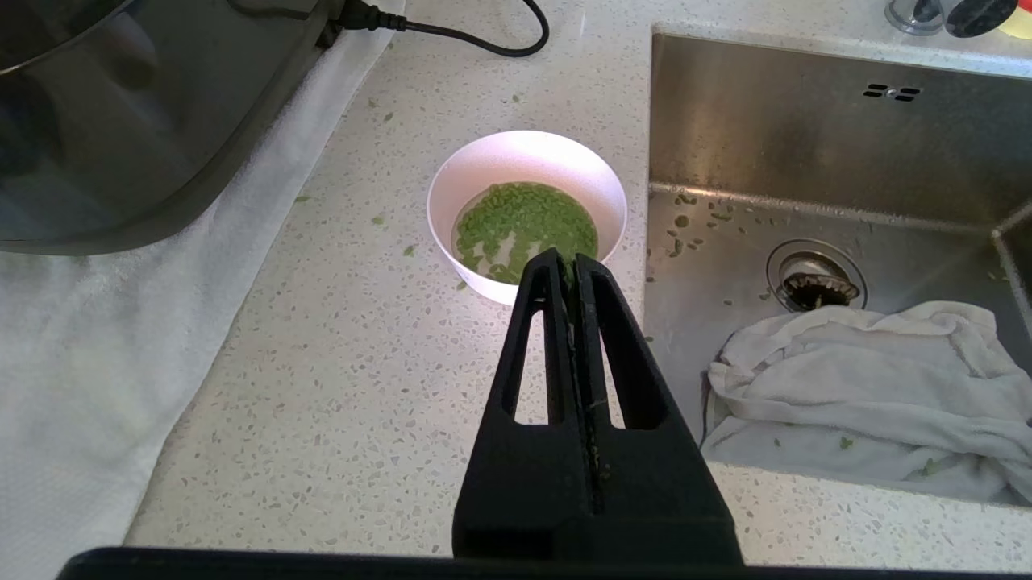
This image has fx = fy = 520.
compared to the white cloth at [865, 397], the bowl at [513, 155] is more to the left in this shot.
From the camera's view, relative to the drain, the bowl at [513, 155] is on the left.
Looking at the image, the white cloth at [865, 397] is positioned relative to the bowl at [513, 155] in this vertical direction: down.
